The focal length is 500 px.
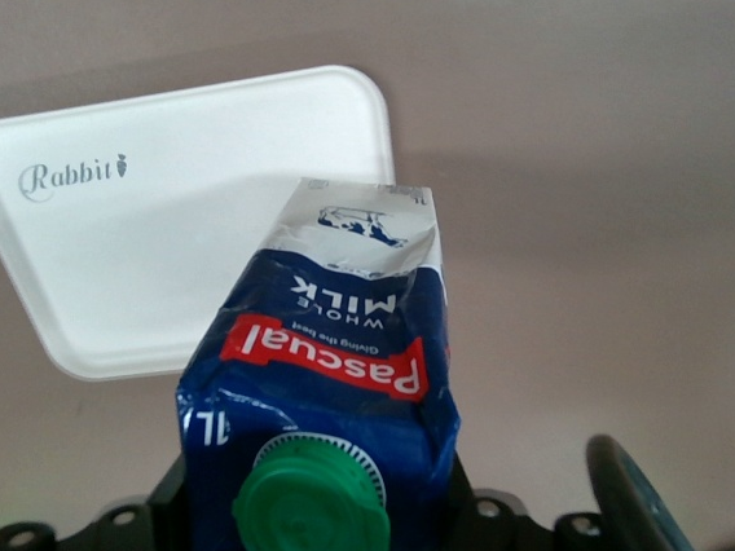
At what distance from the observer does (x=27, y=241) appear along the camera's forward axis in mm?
372

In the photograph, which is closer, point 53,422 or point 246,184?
point 246,184

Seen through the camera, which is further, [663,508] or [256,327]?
[256,327]

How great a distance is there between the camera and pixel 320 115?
1.098 feet

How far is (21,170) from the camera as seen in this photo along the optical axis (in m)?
0.348

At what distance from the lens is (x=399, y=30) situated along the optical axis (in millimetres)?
319

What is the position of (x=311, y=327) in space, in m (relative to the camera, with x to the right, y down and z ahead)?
(-0.017, 0.016, 0.149)

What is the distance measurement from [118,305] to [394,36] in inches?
11.55

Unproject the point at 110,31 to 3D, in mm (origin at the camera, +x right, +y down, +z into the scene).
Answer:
(-166, -158, 315)

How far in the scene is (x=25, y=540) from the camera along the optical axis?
0.099 meters

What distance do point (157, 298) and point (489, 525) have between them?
35.1cm

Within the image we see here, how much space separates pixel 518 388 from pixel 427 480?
1.166 feet

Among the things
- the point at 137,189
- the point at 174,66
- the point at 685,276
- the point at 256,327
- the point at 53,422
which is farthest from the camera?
the point at 53,422

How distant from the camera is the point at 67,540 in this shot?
0.359ft

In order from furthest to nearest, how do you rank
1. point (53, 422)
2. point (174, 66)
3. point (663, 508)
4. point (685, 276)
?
point (53, 422), point (685, 276), point (174, 66), point (663, 508)

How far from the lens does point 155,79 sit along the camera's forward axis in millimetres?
328

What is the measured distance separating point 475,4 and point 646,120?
0.470 feet

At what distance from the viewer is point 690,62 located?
331 millimetres

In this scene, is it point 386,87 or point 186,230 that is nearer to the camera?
point 386,87

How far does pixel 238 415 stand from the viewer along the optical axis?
0.381 ft

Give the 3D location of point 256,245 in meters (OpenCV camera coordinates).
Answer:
(-0.083, -0.023, 0.375)

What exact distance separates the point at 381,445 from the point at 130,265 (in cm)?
33.0

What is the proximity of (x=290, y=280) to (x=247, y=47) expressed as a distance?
21.7cm
